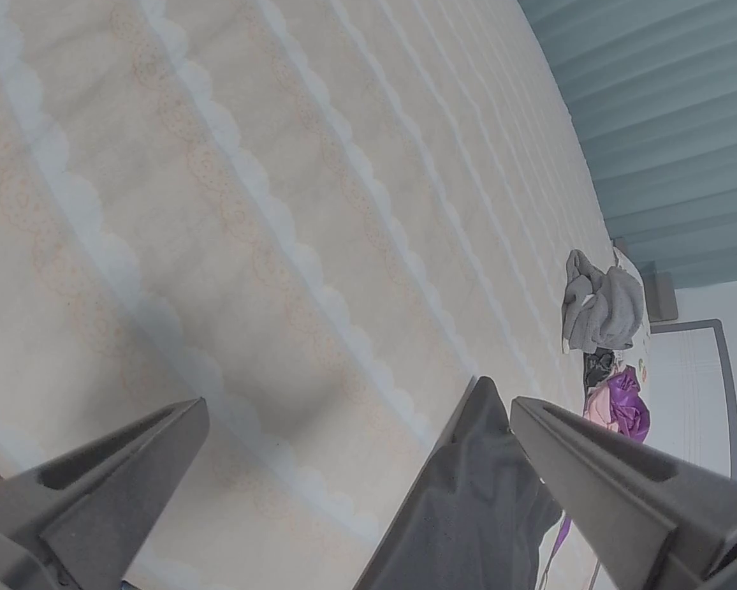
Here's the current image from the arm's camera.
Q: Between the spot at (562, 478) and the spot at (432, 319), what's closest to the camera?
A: the spot at (562, 478)
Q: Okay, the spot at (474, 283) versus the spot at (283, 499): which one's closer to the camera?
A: the spot at (283, 499)
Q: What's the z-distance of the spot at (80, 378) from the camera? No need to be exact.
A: 10 cm
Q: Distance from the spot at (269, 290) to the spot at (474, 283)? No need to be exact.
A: 20 cm
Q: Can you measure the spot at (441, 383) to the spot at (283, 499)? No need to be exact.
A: 14 cm
